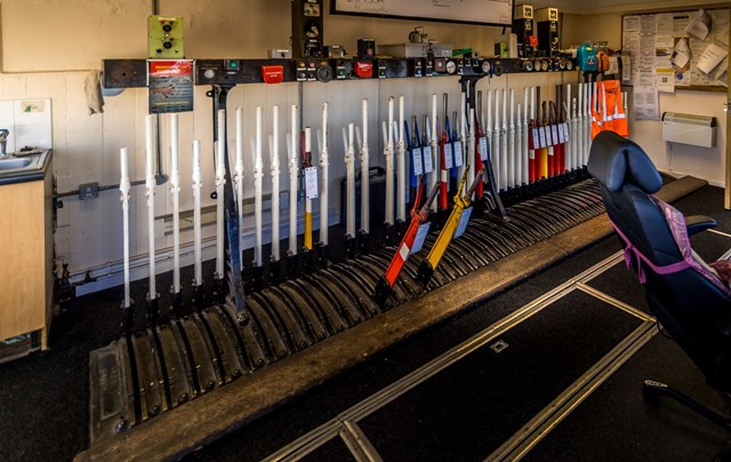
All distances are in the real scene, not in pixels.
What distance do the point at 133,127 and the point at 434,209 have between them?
2154 millimetres

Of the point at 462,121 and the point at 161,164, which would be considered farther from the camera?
the point at 462,121

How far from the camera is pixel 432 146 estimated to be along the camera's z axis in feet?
12.2

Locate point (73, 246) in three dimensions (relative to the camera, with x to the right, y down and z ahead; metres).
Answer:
(-1.74, 0.09, 2.97)

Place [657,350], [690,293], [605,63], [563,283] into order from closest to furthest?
1. [690,293]
2. [657,350]
3. [563,283]
4. [605,63]

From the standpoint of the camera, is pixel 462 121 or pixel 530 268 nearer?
pixel 530 268

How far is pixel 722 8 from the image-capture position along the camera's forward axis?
480 cm

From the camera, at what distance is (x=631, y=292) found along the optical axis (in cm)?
301

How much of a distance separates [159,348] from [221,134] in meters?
1.08

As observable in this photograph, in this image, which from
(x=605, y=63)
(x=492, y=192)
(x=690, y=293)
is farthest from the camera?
(x=605, y=63)

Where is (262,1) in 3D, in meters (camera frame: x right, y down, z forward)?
(-0.69, -1.54, 3.36)

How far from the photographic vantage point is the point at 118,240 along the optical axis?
3139 mm

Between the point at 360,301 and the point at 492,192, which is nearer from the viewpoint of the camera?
the point at 360,301

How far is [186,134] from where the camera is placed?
3248 millimetres

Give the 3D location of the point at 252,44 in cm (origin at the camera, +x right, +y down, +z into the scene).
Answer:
(-76, -126, 338)

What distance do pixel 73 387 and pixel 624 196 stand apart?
2385mm

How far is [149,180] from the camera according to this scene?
2.45 meters

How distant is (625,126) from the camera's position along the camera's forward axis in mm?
4746

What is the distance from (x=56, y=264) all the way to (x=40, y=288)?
535 millimetres

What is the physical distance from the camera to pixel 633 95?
568cm

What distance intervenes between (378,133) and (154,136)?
5.96 feet

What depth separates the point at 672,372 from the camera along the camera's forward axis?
2270 millimetres

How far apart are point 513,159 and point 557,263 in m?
1.23
